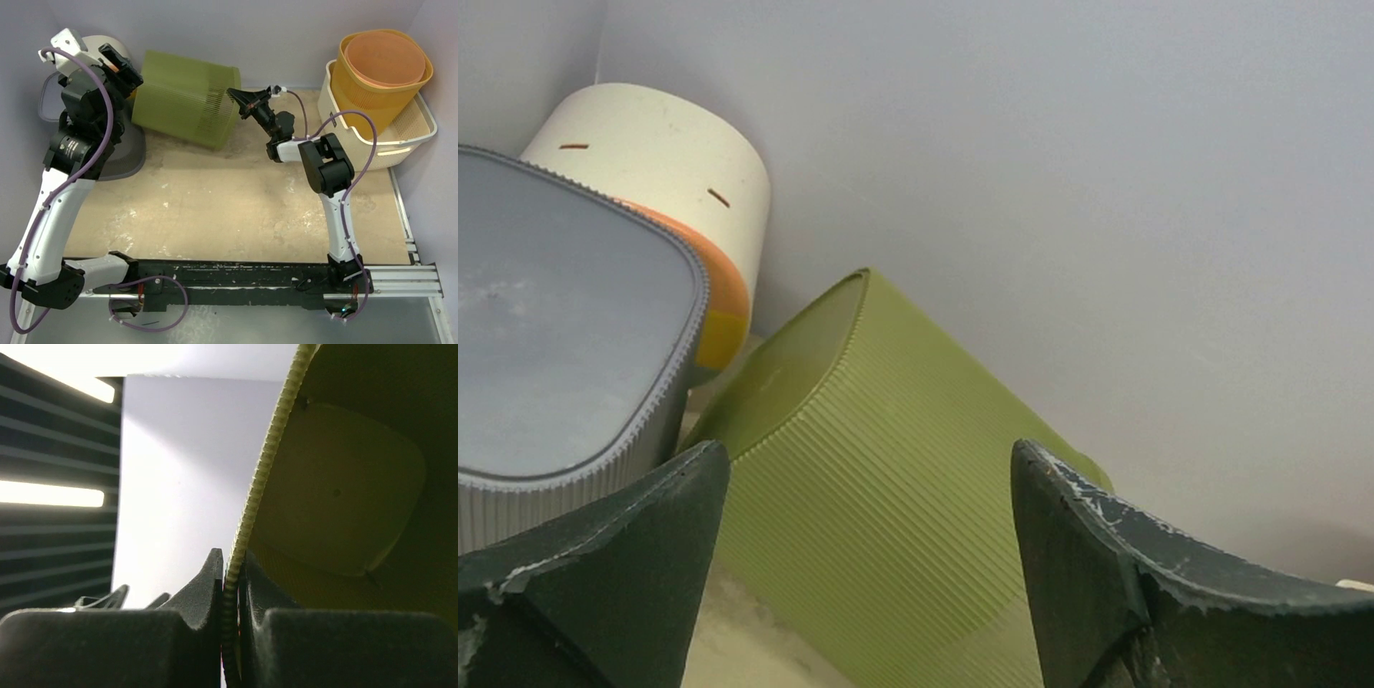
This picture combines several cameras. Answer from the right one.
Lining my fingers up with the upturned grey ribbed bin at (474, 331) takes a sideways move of 8.1 inches to the left.
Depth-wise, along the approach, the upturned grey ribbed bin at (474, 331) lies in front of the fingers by 5.0 inches.
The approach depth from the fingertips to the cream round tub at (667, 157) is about 14.6 inches.
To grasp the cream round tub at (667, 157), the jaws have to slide left.
